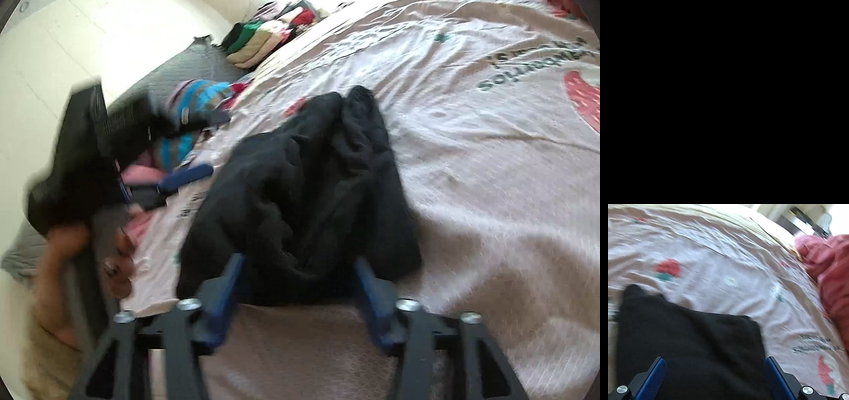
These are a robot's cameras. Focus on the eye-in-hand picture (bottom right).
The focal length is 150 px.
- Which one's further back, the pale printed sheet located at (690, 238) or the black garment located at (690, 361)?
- The pale printed sheet
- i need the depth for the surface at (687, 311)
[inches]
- 8 inches
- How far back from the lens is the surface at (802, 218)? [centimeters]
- 235 centimeters
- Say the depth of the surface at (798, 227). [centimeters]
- 224 centimeters
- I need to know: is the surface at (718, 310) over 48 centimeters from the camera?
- No
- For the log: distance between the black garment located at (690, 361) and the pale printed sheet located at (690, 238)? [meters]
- 0.37 meters
